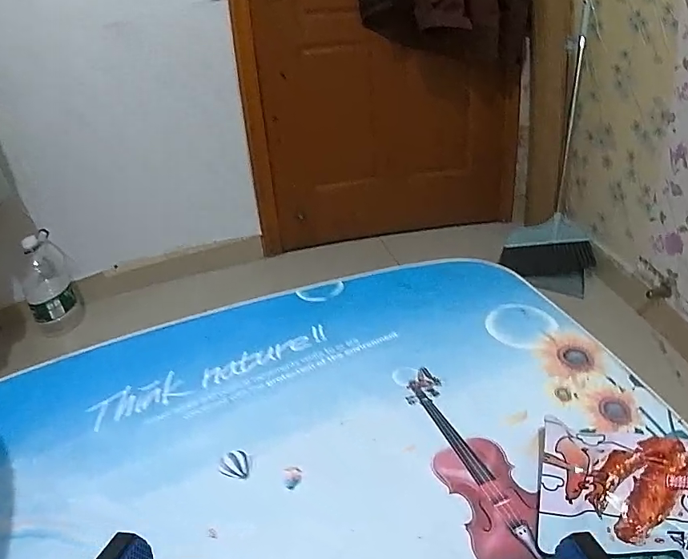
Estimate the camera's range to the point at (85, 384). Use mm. 284
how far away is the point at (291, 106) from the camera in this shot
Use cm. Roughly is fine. 142
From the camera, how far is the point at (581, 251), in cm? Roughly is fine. 135
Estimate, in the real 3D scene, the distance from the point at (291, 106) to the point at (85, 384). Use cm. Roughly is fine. 128
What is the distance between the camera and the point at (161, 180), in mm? 1438
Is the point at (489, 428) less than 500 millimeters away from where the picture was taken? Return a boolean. true
